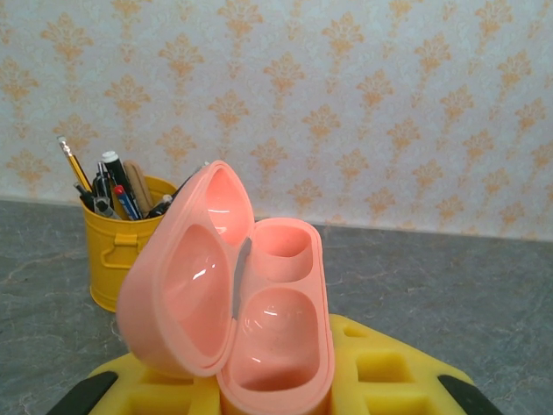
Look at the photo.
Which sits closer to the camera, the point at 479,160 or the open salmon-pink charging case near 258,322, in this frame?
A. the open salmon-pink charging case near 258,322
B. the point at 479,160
A
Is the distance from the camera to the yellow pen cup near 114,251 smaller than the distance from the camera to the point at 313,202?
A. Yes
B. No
A
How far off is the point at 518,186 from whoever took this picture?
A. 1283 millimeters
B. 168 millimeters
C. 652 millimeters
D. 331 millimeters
C
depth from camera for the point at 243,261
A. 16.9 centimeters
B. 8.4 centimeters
B
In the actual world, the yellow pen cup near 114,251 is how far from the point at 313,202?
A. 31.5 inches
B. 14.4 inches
B
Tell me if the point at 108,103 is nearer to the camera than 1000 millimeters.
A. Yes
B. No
A
